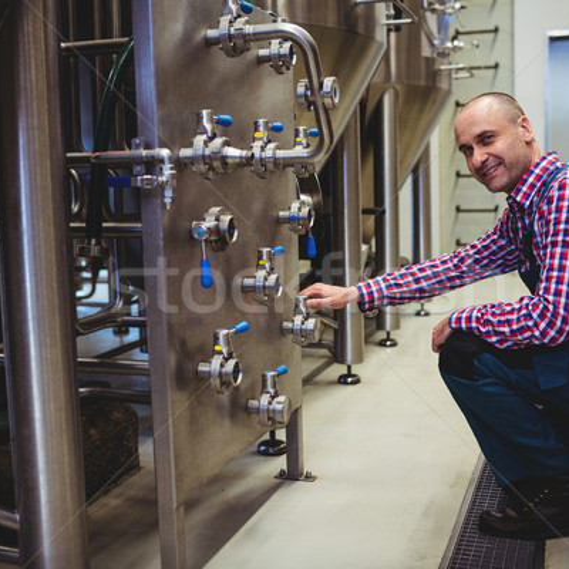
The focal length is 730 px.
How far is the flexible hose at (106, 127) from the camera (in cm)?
126.1
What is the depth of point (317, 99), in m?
1.30
